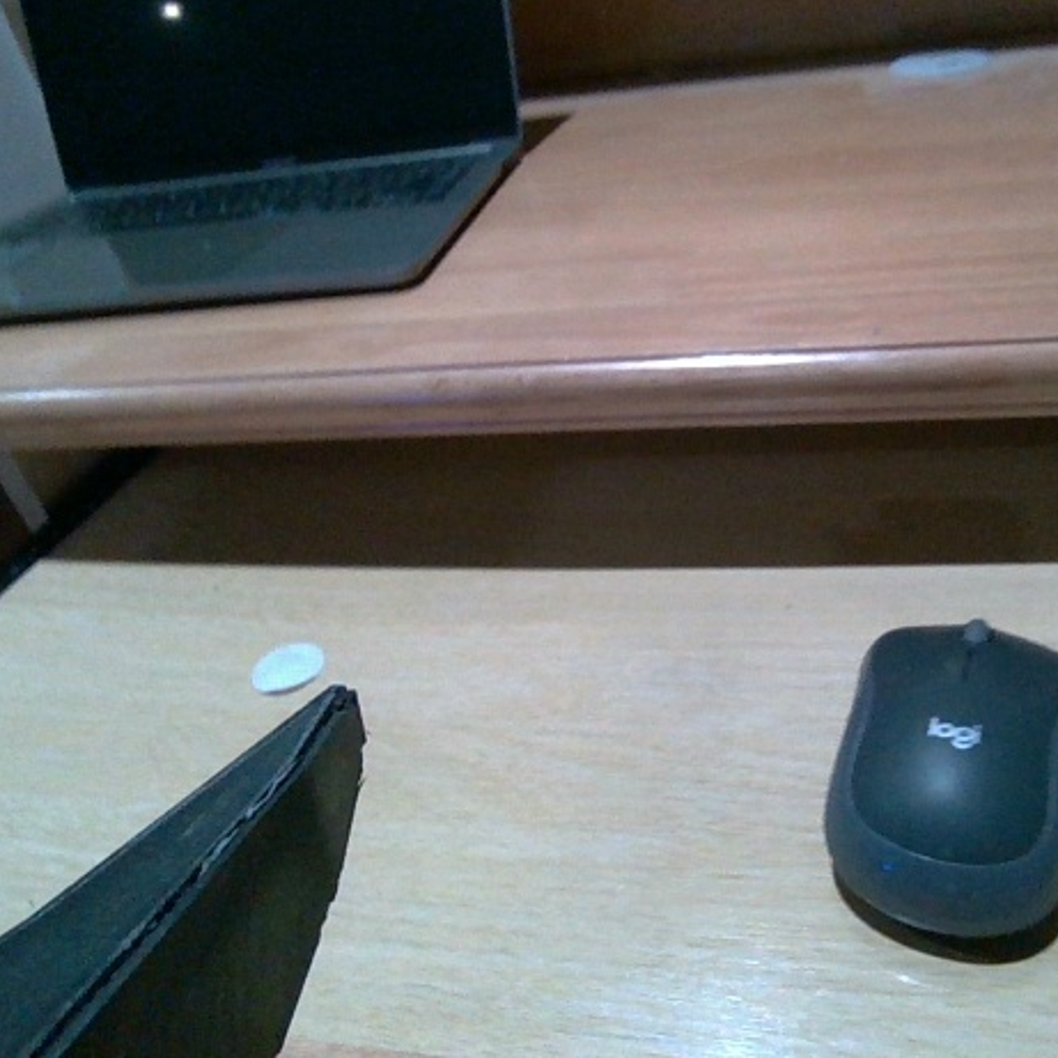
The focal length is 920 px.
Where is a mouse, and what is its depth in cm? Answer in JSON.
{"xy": [955, 774], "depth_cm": 20.7}
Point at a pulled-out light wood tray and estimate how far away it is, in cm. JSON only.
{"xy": [586, 760], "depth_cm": 27.2}
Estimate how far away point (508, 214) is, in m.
0.464
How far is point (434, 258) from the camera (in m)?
0.421
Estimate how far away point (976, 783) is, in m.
0.206
